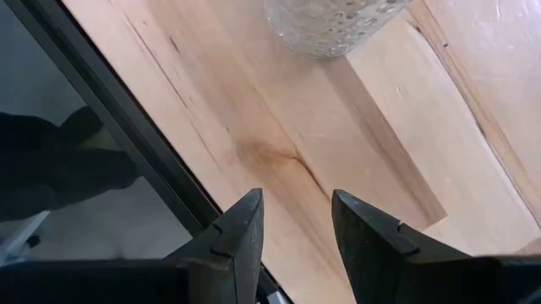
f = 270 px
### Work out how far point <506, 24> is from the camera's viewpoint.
12.7cm

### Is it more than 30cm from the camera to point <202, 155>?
no

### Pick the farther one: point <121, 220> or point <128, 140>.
point <121, 220>

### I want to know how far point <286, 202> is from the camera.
14.3cm

